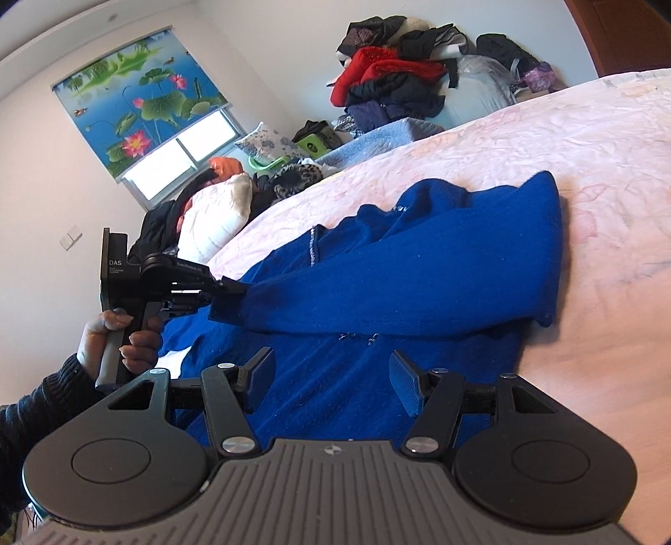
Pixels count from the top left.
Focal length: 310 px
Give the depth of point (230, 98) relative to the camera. About 2492 mm
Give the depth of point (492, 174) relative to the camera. About 315 mm
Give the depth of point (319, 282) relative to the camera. About 324 mm
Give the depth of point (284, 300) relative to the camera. About 342 mm
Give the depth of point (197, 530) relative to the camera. About 32 mm
